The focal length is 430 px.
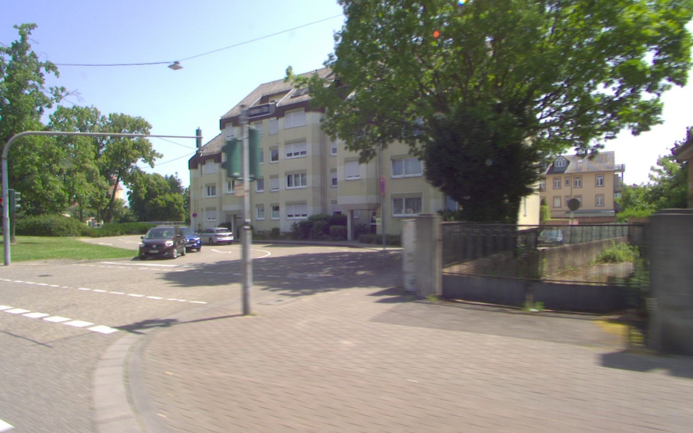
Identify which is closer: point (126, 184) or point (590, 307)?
point (590, 307)

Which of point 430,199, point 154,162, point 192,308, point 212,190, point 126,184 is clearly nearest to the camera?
point 192,308

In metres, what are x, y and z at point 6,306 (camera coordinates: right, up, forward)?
(-6.73, -1.71, 8.12)

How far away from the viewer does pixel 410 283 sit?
28.6 feet

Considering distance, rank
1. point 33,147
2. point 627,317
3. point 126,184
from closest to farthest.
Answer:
1. point 627,317
2. point 33,147
3. point 126,184

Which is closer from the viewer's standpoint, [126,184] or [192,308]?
[192,308]

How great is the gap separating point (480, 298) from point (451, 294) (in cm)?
54

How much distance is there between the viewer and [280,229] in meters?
38.7

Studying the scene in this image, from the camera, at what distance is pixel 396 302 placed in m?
7.80

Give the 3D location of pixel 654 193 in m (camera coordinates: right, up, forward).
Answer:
(30.41, 2.17, 43.40)

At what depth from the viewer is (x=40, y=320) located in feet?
22.7

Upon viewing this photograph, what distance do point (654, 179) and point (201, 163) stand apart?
51.0 metres

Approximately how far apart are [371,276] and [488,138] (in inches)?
211

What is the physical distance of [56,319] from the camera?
23.0ft

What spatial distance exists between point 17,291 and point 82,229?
5147cm

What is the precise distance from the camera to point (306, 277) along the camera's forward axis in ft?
41.0

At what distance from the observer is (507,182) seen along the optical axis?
14518 millimetres

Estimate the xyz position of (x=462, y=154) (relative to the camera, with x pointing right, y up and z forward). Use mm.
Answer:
(3695, 1889, 13827)

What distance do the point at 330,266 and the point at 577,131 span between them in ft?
43.5

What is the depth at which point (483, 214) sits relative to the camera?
1476 cm

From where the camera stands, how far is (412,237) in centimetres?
882

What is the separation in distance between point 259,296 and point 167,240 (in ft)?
45.7

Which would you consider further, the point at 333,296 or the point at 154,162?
the point at 154,162
